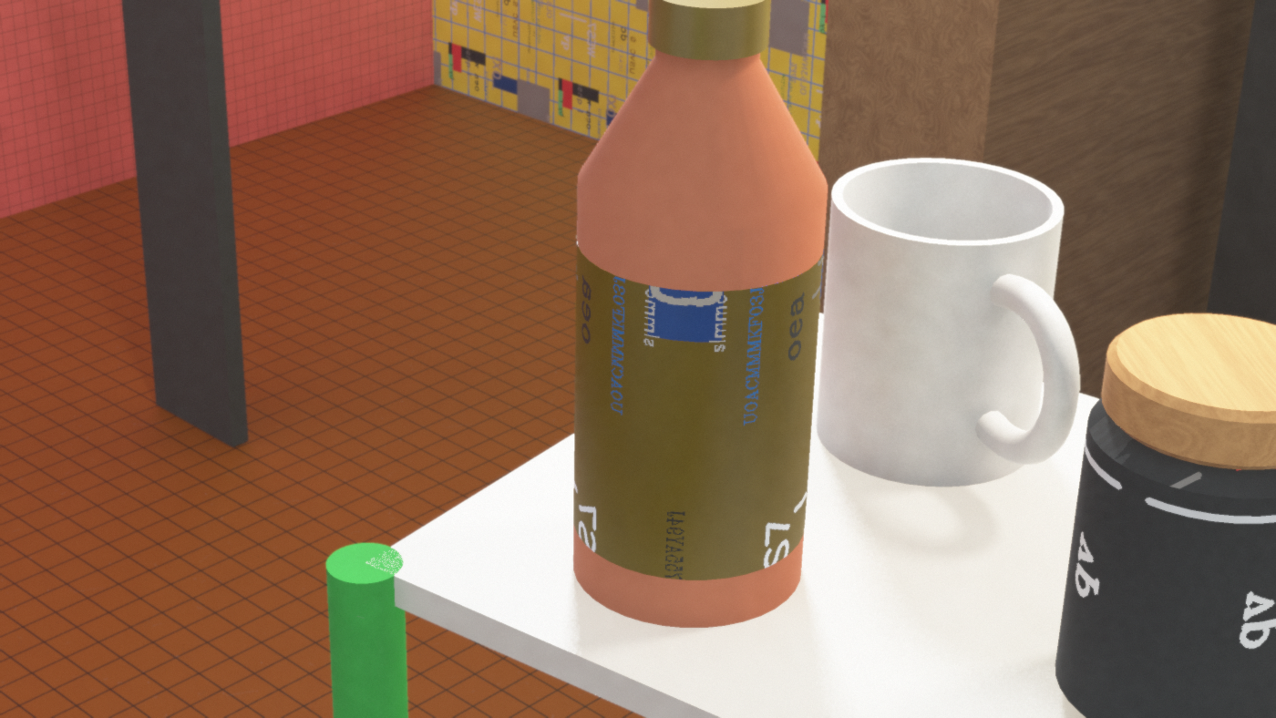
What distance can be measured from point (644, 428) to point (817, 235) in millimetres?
66

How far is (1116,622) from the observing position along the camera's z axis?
50.7 centimetres

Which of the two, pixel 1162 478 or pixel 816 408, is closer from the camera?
pixel 1162 478

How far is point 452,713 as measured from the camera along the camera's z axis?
9.091 feet

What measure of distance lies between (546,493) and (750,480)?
9.7cm

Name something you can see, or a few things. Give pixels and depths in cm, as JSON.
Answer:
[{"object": "bottle", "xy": [696, 331], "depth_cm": 52.7}]

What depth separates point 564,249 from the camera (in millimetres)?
4146

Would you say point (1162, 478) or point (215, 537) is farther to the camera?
point (215, 537)

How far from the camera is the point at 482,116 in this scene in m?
4.81

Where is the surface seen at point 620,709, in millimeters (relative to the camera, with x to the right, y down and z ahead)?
(-23, 459, 2789)

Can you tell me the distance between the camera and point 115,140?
4.37 metres

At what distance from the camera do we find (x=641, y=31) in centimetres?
450.1

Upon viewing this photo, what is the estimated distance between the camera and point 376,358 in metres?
3.70

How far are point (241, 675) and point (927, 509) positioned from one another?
2326 millimetres

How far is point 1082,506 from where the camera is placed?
51.3 cm

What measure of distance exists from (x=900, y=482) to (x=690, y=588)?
4.11 inches

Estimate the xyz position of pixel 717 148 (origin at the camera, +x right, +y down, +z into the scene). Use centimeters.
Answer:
(1.9, -5.1, 51.7)

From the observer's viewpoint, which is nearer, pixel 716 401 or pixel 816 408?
pixel 716 401
